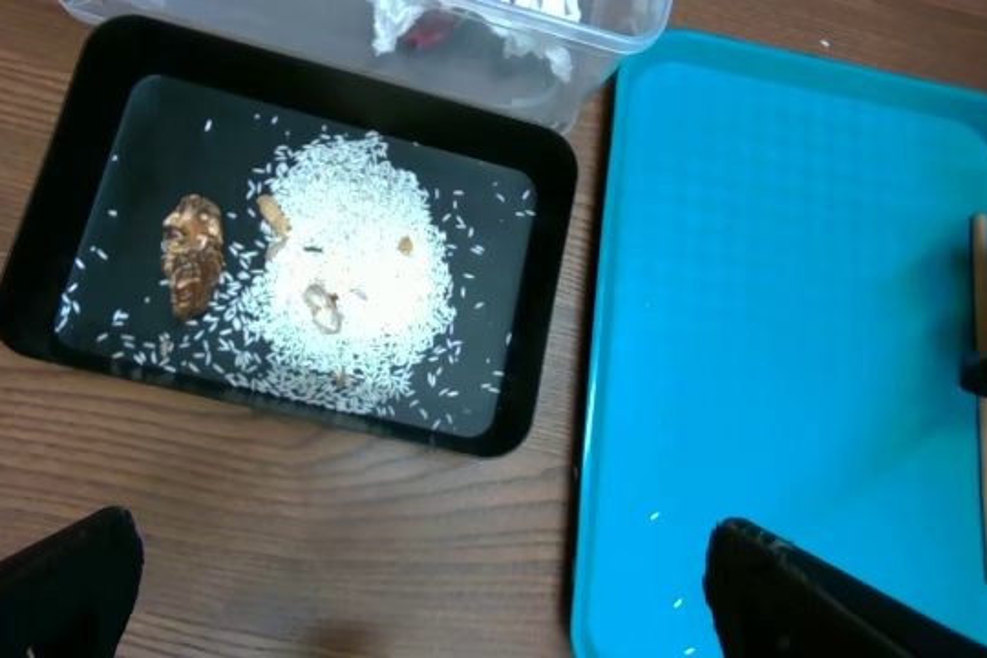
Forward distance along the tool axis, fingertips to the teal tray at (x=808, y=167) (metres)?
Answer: 0.334
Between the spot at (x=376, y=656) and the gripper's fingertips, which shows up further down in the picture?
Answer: the spot at (x=376, y=656)
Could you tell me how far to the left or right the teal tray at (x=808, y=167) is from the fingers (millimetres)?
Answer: 257 to the right
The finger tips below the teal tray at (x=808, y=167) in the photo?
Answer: yes
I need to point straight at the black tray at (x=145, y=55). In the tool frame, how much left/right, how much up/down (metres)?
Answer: 0.157 to the left, 0.065 up
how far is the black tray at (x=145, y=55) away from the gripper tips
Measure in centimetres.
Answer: 33.6
